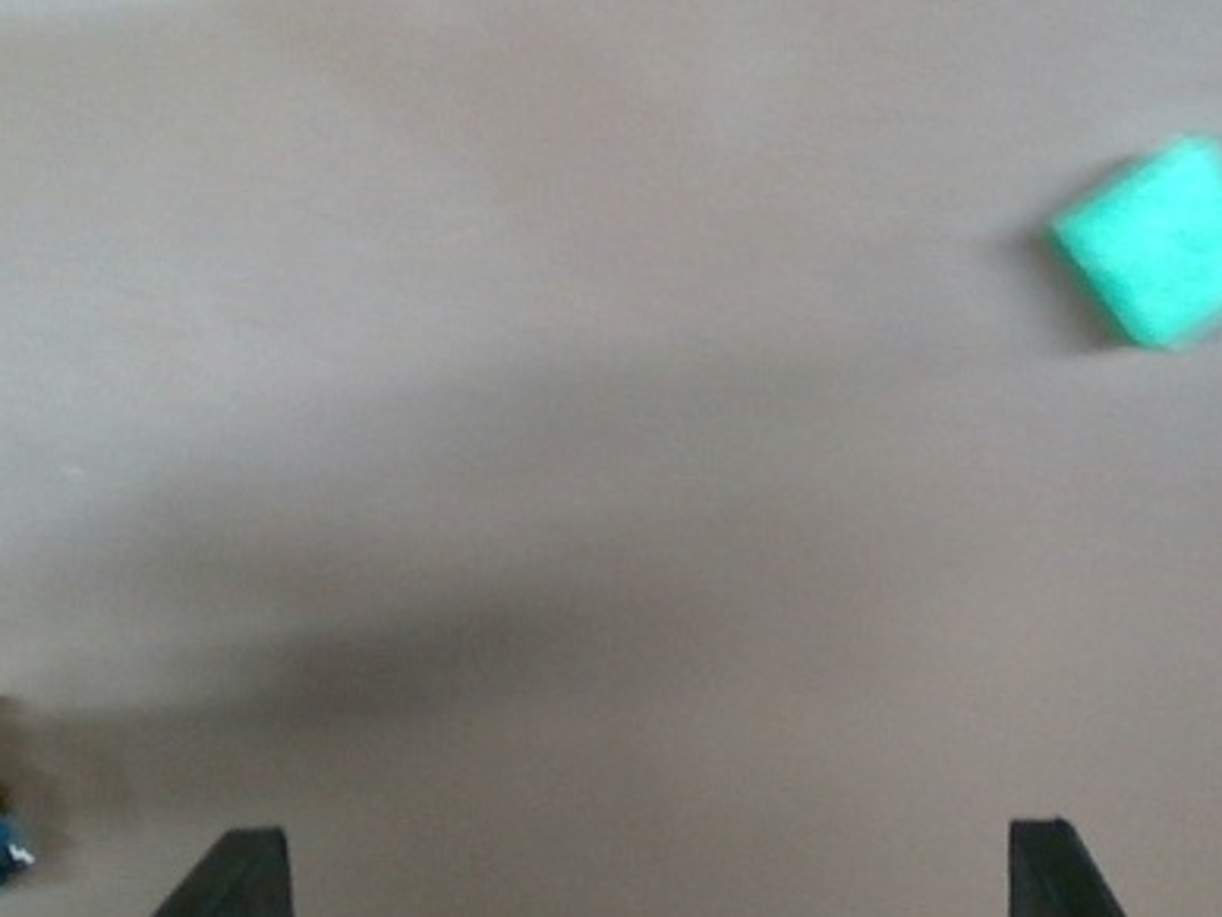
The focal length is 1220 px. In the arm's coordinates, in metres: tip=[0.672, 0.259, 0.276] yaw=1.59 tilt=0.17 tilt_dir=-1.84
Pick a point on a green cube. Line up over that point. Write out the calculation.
Green cube: pixel (1176, 247)
Where the gripper would land: (821, 510)
Gap right in the image: about 0.112 m
Gap up in the image: about 0.089 m
Image right, in the arm's axes = (cos(yaw), sin(yaw)) = (cos(1.59), sin(1.59)) = (-0.019, 1.000)
Image up, in the arm's axes = (-sin(yaw), cos(yaw)) = (-1.000, -0.019)
Move = gap right * image right + gap up * image up = 0.112 * (-0.019, 1.000) + 0.089 * (-1.000, -0.019) = (-0.091, 0.110) m
New position = tip + move = (0.672, 0.259) + (-0.091, 0.110) = (0.581, 0.369) m
Distance to move = sqrt((-0.091)^2 + 0.110^2) = 0.143 m
Lined up before the move (within 0.02 m)? 0.143 >= 0.02, so no
